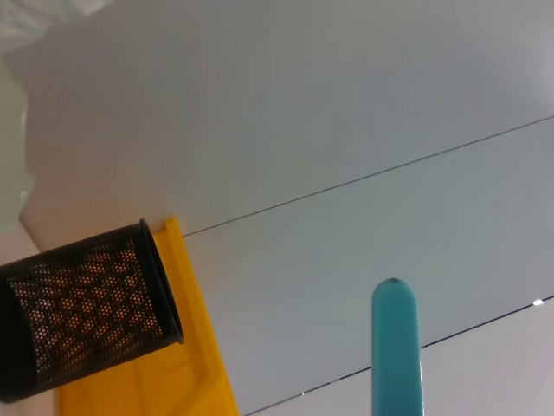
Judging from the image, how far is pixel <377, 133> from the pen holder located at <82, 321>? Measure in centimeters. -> 33.7 centimeters.
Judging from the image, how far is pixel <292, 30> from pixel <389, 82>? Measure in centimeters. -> 11.5 centimeters.
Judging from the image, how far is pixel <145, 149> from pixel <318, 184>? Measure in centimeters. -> 18.2 centimeters.
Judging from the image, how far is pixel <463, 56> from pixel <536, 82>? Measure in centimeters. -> 11.1 centimeters.
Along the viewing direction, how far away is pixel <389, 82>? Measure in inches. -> 19.0 inches.
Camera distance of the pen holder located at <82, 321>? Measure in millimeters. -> 295 millimeters.
